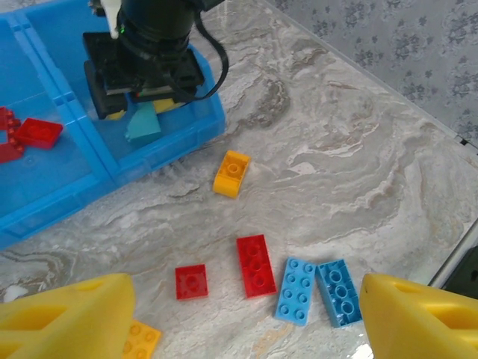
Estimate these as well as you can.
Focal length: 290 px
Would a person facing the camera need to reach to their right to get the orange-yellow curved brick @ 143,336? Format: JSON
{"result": "yes"}

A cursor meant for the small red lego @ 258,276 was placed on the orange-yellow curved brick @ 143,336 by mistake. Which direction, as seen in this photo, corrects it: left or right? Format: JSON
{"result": "right"}

